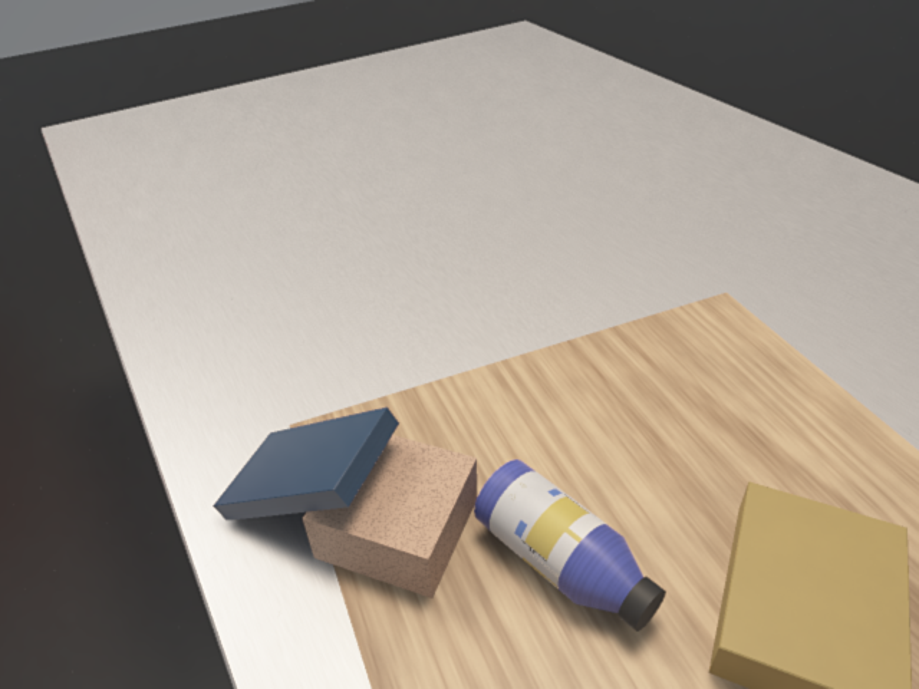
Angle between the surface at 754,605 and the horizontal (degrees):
0
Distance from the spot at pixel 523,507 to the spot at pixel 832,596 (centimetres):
19.0
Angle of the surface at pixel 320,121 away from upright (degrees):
90
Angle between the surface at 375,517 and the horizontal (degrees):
0
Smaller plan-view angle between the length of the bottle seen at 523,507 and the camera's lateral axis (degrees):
47
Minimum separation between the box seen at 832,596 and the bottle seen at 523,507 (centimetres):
3.4
